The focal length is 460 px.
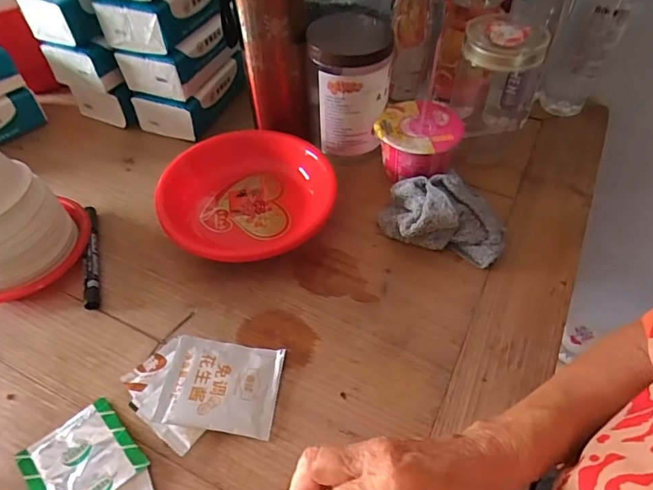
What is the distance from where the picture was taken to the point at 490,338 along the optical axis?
0.436 m

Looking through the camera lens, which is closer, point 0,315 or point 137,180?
point 0,315

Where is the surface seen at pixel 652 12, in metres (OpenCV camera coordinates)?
(0.390, -0.278, 0.546)

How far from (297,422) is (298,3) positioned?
0.425 metres

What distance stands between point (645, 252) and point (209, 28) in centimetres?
75.9

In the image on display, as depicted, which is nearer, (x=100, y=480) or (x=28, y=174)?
(x=100, y=480)

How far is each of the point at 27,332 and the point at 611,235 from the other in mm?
842

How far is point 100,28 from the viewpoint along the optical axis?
1.814 ft

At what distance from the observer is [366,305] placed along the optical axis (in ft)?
1.514

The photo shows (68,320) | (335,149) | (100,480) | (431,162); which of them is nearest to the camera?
(100,480)

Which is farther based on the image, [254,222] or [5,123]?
[5,123]

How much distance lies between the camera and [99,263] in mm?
493

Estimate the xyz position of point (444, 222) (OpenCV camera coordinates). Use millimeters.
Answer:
(122, -24, 476)

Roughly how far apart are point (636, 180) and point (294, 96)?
55.7 centimetres

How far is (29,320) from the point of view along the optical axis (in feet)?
1.503

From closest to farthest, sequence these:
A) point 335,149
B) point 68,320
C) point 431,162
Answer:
point 68,320, point 431,162, point 335,149

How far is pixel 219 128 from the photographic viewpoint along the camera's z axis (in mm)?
721

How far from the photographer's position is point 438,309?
45.8 centimetres

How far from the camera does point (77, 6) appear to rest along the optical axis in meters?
0.537

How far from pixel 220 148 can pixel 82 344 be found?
0.810 ft

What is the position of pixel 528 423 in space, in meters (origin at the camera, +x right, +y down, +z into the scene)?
(0.126, 0.111, 0.290)

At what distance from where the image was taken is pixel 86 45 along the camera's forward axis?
0.564 metres

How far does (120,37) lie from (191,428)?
0.445 metres
